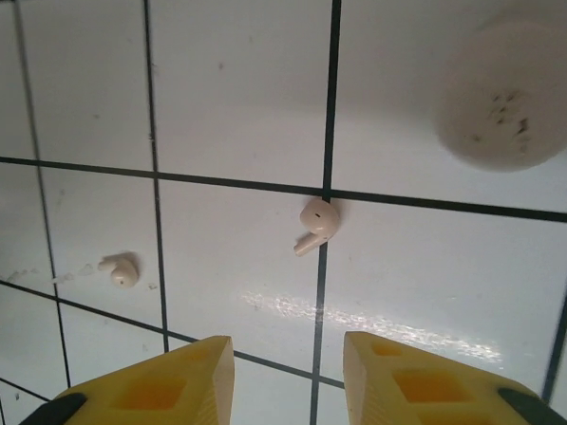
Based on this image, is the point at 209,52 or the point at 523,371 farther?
the point at 209,52

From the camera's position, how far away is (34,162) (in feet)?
0.81

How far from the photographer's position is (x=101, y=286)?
0.819 ft

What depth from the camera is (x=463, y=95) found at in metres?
0.13

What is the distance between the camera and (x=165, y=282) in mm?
225

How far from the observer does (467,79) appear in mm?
126

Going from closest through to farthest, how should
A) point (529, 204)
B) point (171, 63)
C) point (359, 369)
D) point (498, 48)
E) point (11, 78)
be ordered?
point (359, 369)
point (498, 48)
point (529, 204)
point (171, 63)
point (11, 78)

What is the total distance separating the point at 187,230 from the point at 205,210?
19mm

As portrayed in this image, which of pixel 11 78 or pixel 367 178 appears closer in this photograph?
pixel 367 178

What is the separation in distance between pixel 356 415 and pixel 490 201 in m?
0.11

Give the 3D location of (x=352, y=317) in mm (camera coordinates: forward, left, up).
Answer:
(182, -34, -51)

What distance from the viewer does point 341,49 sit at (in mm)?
158

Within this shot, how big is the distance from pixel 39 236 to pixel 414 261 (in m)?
0.25

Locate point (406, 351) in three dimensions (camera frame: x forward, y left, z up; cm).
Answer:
(7.6, -2.5, -2.8)

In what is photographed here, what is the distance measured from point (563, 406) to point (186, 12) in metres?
0.24

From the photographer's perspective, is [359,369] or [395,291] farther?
[395,291]

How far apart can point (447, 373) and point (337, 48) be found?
5.26 inches

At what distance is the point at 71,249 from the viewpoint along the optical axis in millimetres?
253

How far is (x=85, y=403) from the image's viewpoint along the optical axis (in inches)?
2.39

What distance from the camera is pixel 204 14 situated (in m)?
0.18

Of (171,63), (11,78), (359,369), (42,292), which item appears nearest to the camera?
(359,369)

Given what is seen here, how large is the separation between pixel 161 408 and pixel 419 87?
142mm

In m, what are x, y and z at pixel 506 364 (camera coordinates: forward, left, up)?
(0.159, -0.095, -0.065)
